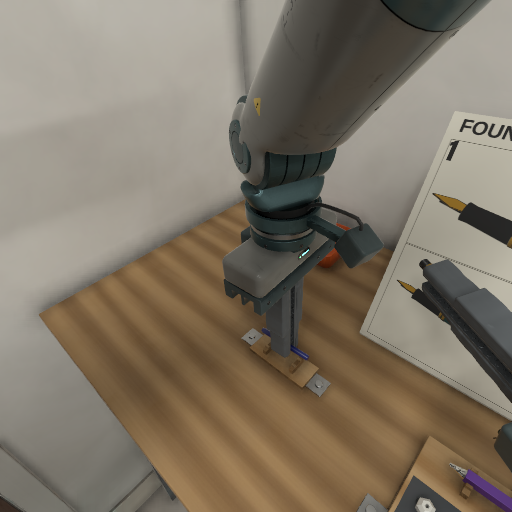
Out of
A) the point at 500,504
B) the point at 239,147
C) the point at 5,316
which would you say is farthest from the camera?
the point at 5,316

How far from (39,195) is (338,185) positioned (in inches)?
19.59

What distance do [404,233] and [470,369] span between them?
17.6 cm

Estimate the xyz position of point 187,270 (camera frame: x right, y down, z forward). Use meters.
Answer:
(-0.122, 0.026, 0.617)

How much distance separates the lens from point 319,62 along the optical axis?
15.4cm

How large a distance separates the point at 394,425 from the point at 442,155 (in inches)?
12.51

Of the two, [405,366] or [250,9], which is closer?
[405,366]

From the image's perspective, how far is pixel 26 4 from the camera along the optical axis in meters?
0.41

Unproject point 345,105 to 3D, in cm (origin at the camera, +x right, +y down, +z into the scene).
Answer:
(4.5, -7.5, 17.3)

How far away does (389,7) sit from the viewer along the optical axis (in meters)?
0.12

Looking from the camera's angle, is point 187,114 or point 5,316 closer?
point 5,316

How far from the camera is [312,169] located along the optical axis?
0.27 m

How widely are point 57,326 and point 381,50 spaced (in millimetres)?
561

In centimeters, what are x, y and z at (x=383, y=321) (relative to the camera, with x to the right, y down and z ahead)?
(17.0, 8.7, 46.1)

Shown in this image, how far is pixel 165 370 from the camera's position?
458mm

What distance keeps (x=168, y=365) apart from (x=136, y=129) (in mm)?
377

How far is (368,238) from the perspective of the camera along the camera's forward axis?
257 mm

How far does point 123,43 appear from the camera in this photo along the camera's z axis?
0.50m

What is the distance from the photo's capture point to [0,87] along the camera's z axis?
421mm

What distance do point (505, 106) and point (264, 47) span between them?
0.40 m

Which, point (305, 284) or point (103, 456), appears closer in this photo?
point (305, 284)

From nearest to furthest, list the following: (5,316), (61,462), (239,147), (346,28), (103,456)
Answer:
(346,28), (239,147), (5,316), (61,462), (103,456)

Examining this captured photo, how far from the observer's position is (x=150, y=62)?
1.776 feet
